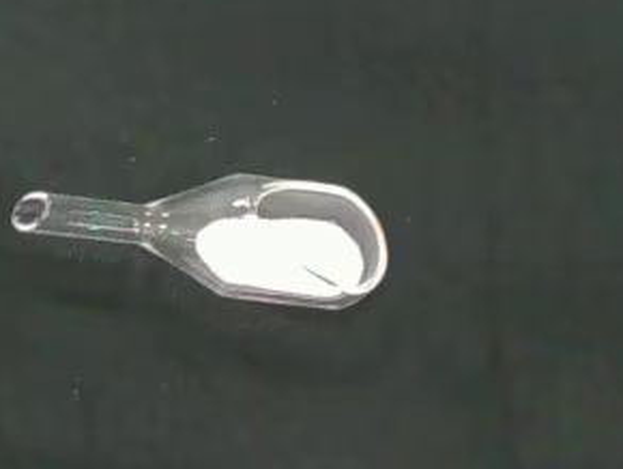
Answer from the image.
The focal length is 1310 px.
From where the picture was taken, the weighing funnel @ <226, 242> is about 374 mm away.
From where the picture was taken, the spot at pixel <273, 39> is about 423 mm away.
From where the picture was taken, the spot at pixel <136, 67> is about 402 mm away.
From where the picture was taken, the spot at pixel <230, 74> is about 411 mm away.
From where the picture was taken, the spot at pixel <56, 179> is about 376 mm away.
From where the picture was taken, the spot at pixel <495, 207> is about 419 mm away.
